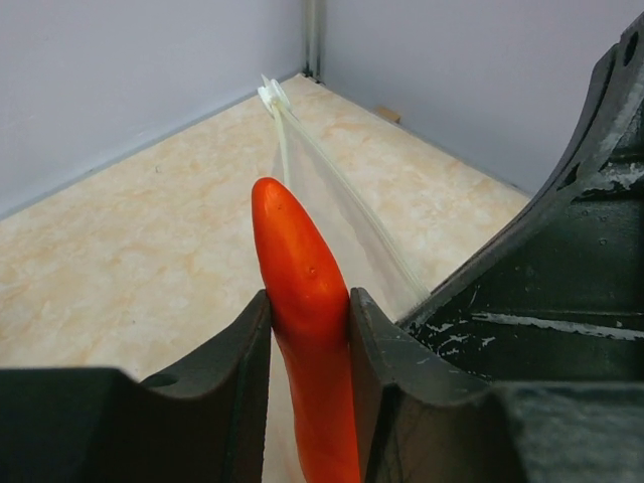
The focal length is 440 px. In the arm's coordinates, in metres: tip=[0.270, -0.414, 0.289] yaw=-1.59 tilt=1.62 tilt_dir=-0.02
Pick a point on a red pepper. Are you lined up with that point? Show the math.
Red pepper: at (302, 276)
Where the gripper would land if lowered vertically: (313, 297)
Error right in the picture: about -0.004 m
Error up in the picture: about -0.006 m, after correcting for the viewing angle (in raw pixels, the point is above the landing spot)
Picture right, in the arm's axes = (cos(yaw), sin(yaw)) = (cos(-1.59), sin(-1.59)) = (-0.019, -1.000)
Picture up, in the arm's axes = (-sin(yaw), cos(yaw)) = (1.000, -0.019)
Move = error right * picture right + error up * picture up = -0.004 * (-0.019, -1.000) + (-0.006) * (1.000, -0.019) = (-0.006, 0.004) m
Target = tip + move = (0.270, -0.414) + (-0.006, 0.004) = (0.264, -0.410) m
Distance to move = sqrt((-0.006)^2 + 0.004^2) = 0.007 m
Lined up (within 0.02 m)? 0.007 < 0.02, so yes
